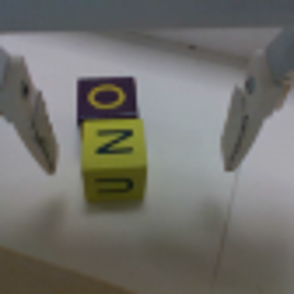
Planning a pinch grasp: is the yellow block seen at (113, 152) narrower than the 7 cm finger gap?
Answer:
yes
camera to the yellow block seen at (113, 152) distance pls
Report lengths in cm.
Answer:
19.3
